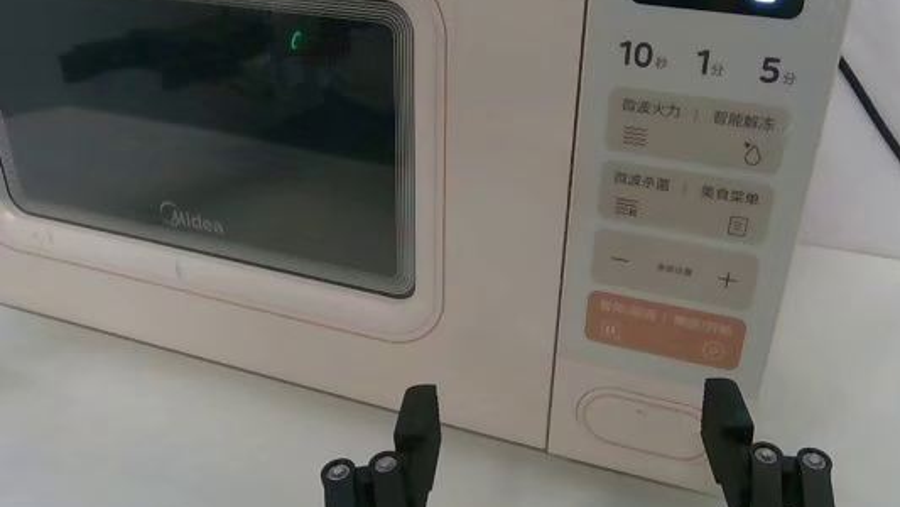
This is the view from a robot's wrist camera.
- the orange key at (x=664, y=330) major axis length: 6 centimeters
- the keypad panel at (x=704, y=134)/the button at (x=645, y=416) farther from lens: the button
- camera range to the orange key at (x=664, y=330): 25 centimeters
